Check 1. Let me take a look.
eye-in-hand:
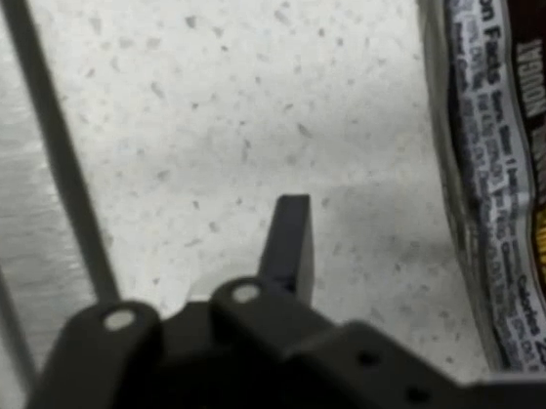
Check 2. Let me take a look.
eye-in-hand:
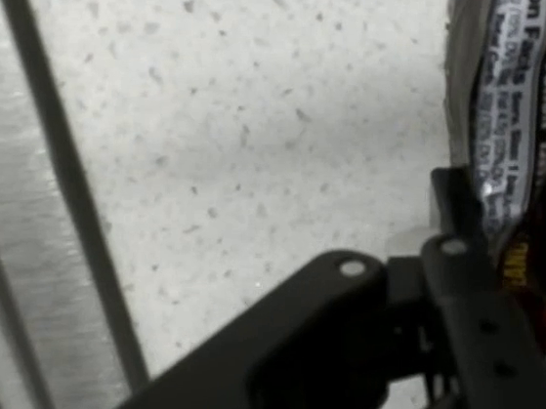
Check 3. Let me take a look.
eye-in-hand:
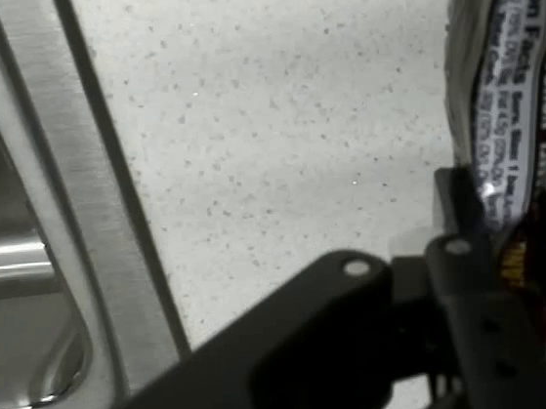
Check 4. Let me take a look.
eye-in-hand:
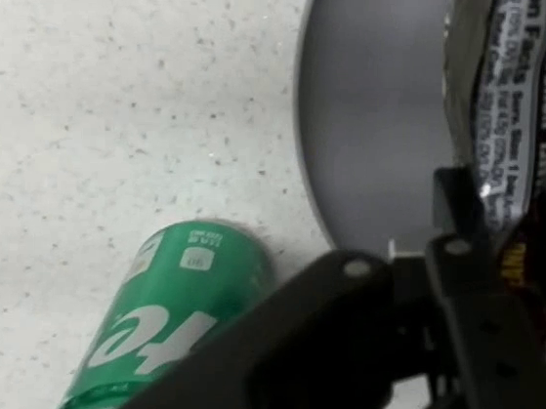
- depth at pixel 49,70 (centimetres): 27.0
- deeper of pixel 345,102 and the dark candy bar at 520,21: pixel 345,102
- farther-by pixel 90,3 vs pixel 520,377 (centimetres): 17.1
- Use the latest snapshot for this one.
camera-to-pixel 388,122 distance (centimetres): 26.3
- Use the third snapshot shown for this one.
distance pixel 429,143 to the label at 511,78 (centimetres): 16.4
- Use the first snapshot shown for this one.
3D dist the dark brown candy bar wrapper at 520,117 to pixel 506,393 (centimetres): 6.9
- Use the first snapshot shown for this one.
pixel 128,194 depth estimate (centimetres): 19.1
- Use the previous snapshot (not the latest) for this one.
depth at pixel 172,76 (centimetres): 29.2
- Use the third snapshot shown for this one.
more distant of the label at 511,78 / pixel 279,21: pixel 279,21
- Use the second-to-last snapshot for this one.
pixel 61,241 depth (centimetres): 34.5
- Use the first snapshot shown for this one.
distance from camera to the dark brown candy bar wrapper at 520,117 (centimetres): 14.1
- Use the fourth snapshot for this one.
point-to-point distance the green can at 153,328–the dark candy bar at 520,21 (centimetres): 15.2
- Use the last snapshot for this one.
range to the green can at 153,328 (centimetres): 23.1
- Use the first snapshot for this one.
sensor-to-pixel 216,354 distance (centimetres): 11.5
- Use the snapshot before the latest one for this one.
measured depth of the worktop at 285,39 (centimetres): 27.7
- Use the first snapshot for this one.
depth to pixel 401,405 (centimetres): 8.2
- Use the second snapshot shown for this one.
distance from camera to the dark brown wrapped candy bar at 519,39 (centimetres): 12.5
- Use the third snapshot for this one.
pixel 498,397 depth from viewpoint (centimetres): 8.2
